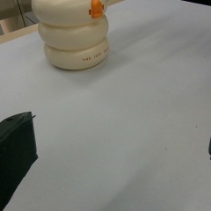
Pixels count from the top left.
(1) From where this photo was taken, how far away is the cream cup at (75,37)? [centimeters]
Solution: 25
(2) Estimate the camera's range to the point at (146,165). [centimeters]
Solution: 18
(3) What's the distance from my viewpoint to the point at (76,29)? [centimeters]
Solution: 25
(4) Which is the more faraway one, the point at (59,147) or the point at (135,106)?
Solution: point at (135,106)
